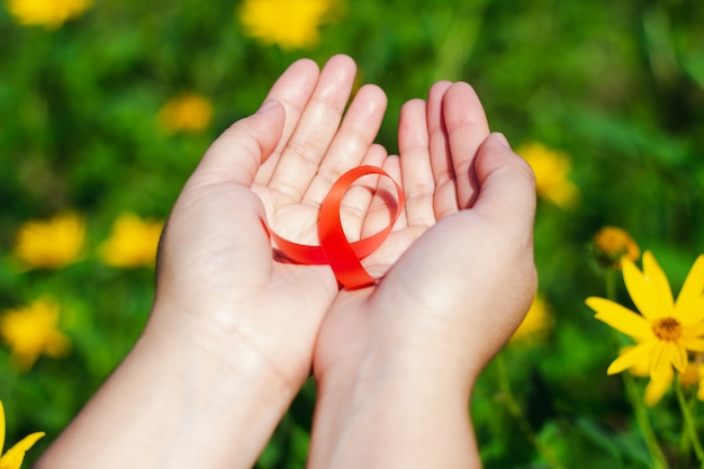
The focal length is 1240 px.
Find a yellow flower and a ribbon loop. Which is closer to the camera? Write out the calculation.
Yellow flower: at (51, 241), depth ≈ 98.6 cm
Ribbon loop: at (337, 237), depth ≈ 68.8 cm
Compare the depths: 68.8 < 98.6
Answer: ribbon loop
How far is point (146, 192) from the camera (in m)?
1.068
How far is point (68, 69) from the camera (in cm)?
115.8
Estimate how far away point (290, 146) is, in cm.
76.1
